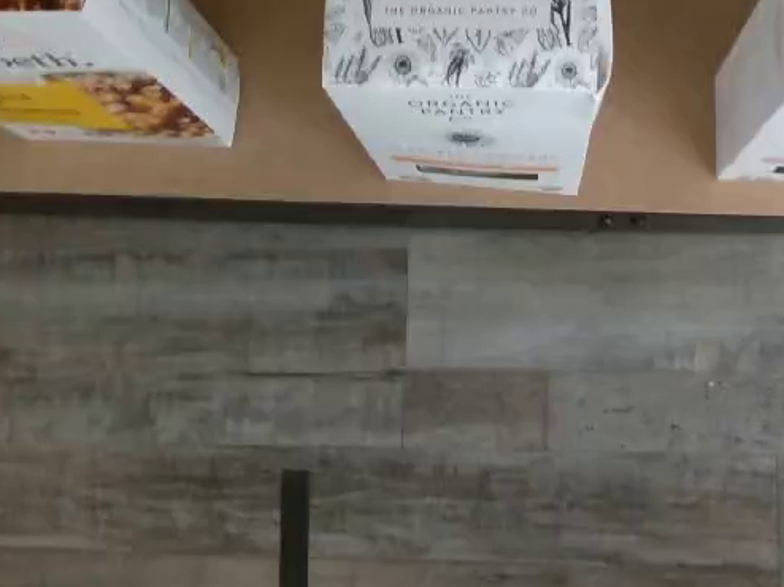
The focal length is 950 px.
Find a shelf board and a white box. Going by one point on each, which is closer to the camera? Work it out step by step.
Shelf board: pixel (280, 162), depth ≈ 59.5 cm
White box: pixel (468, 64), depth ≈ 40.7 cm
Depths: 40.7 < 59.5
Closer: white box
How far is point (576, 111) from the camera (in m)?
0.431
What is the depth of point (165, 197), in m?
0.602
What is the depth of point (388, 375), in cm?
64.9
